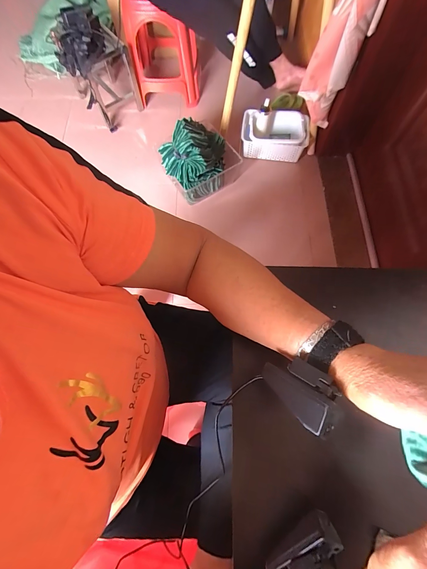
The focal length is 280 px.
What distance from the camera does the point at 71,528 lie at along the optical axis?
0.215m

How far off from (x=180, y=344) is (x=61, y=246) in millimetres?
318

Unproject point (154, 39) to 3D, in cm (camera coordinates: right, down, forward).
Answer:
(-29.9, -124.4, 140.9)

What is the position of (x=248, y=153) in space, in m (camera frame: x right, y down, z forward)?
(0.172, -0.640, 1.350)

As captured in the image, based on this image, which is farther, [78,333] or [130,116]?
[130,116]

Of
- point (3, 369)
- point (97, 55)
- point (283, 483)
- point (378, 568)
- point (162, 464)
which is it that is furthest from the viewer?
point (97, 55)

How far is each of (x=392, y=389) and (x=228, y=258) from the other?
0.613 feet

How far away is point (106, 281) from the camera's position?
262mm

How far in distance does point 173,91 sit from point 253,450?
1582 mm

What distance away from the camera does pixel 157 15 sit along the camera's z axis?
3.572 feet

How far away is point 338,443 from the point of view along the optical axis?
34.3cm

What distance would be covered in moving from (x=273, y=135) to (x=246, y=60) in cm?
34.5

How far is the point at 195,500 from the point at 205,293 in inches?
15.41

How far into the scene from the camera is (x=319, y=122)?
1242 mm

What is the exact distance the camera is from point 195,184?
1.174 m

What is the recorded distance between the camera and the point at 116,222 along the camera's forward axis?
0.243 metres

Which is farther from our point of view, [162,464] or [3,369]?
[162,464]

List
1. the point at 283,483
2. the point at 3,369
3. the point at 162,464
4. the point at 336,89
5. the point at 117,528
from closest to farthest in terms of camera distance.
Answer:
1. the point at 3,369
2. the point at 283,483
3. the point at 117,528
4. the point at 162,464
5. the point at 336,89

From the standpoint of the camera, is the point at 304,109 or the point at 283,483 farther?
the point at 304,109

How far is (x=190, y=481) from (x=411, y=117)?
50.66 inches

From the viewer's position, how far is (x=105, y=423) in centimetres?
25.4

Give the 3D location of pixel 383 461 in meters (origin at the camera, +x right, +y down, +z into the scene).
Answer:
(0.193, 0.202, 0.316)

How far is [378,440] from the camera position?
326 millimetres
